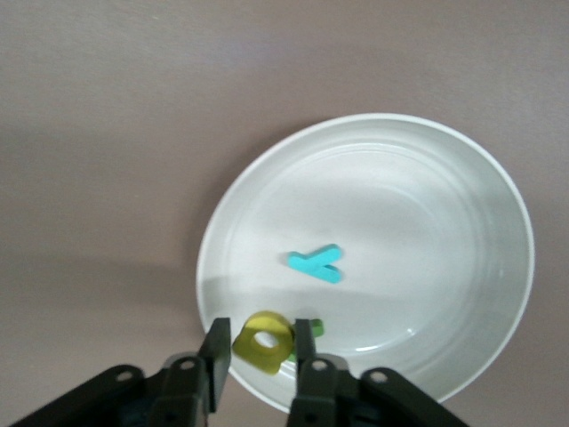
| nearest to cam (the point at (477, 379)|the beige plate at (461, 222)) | The beige plate at (461, 222) |
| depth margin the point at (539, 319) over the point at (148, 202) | 1.4 inches |
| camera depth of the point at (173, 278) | 8.7 inches |
